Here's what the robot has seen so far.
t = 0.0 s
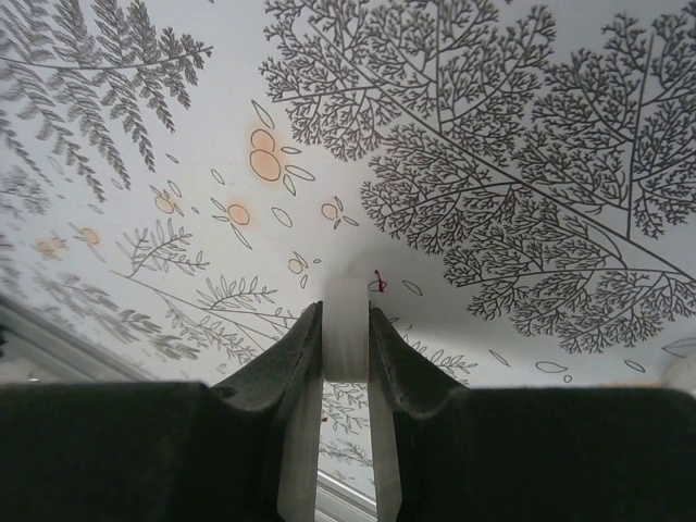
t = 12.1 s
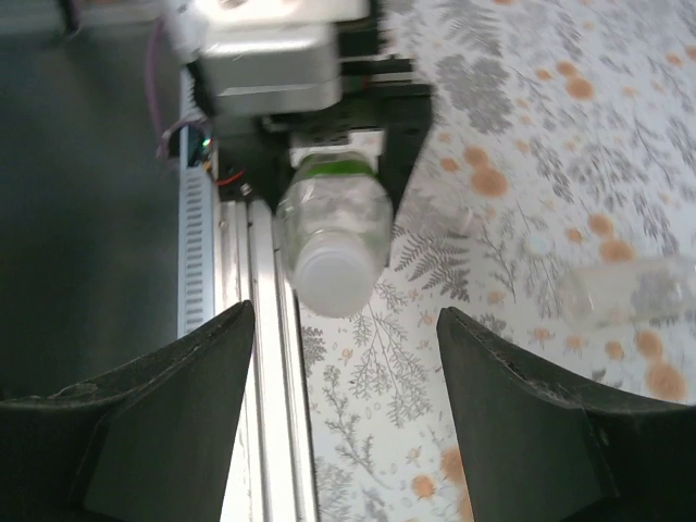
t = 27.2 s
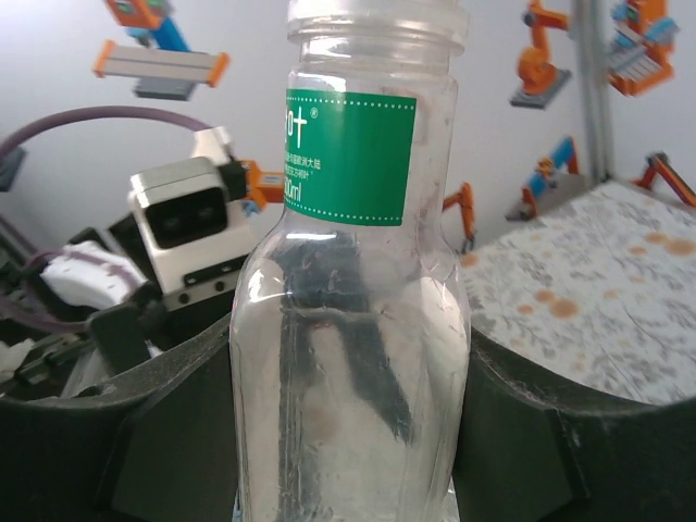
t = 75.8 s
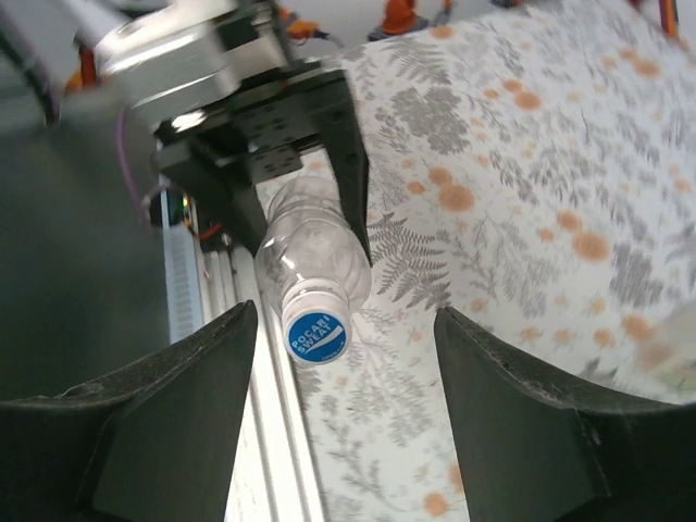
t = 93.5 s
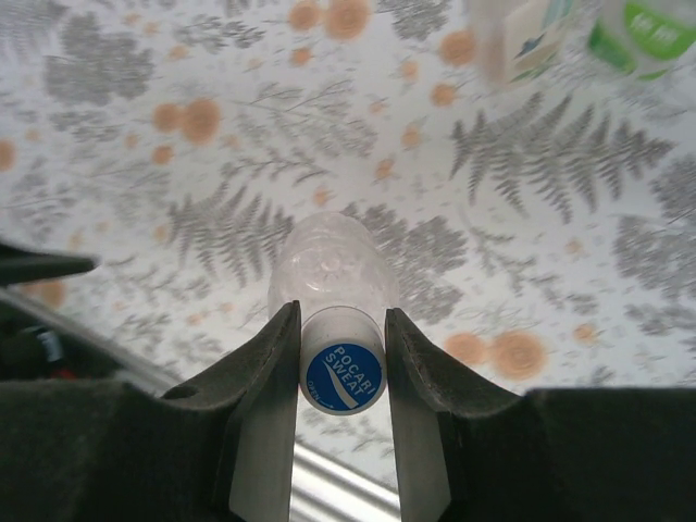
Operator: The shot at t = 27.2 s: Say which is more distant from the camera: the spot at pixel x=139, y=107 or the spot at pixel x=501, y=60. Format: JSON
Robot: {"estimate": "spot at pixel x=501, y=60"}
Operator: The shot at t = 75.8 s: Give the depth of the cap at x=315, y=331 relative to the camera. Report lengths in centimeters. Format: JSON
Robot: {"estimate_cm": 18.5}
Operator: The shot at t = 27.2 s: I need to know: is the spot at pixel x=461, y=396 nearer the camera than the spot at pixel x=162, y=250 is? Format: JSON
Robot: {"estimate": true}
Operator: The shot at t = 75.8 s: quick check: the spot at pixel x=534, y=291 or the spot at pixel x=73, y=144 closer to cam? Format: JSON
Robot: {"estimate": "spot at pixel x=534, y=291"}
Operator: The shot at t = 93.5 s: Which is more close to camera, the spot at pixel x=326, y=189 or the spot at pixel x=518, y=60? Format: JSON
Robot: {"estimate": "spot at pixel x=518, y=60"}
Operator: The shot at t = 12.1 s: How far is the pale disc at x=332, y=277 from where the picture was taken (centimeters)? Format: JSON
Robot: {"estimate_cm": 16.8}
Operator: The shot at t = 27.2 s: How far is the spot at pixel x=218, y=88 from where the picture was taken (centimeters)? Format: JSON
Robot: {"estimate_cm": 66.2}
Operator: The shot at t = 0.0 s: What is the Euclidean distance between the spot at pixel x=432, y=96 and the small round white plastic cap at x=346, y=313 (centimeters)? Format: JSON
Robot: {"estimate_cm": 6.9}
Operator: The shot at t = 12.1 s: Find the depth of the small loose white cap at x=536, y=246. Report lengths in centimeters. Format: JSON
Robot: {"estimate_cm": 50.6}
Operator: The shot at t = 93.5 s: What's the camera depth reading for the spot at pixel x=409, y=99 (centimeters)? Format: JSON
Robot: {"estimate_cm": 36.4}
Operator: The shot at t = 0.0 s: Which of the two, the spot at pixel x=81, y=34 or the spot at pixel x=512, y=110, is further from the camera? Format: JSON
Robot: {"estimate": "spot at pixel x=81, y=34"}
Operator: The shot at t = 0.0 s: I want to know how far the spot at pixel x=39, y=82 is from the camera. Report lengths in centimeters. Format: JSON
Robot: {"estimate_cm": 15.0}
